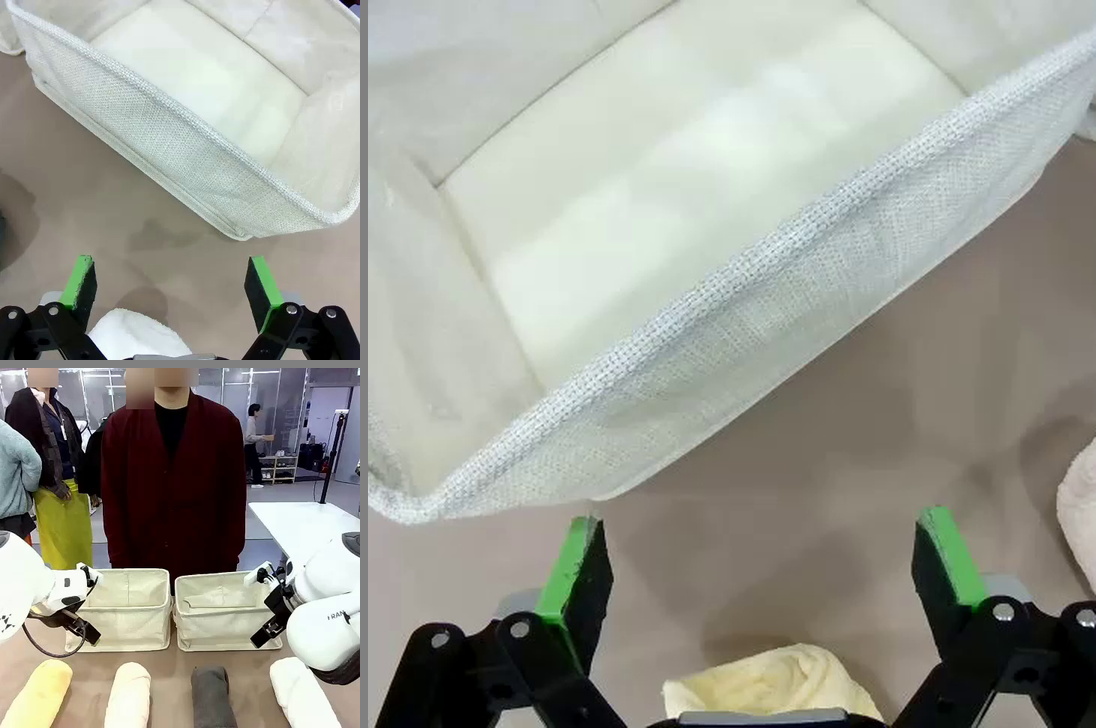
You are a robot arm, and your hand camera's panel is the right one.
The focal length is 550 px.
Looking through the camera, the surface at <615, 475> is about 192 mm away.
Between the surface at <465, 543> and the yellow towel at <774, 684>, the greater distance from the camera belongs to the surface at <465, 543>.
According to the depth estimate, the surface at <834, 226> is 108 mm from the camera.
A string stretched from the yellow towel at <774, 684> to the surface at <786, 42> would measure 315 mm.
